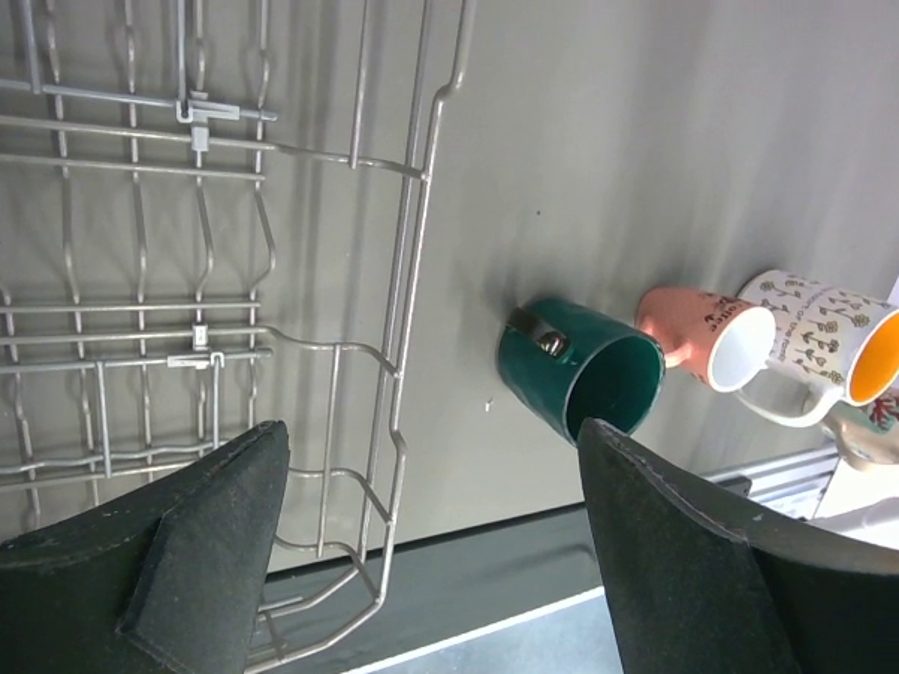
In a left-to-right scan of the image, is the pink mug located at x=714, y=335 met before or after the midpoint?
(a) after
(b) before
a
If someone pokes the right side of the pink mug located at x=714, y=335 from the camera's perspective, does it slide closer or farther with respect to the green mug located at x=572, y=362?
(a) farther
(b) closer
b
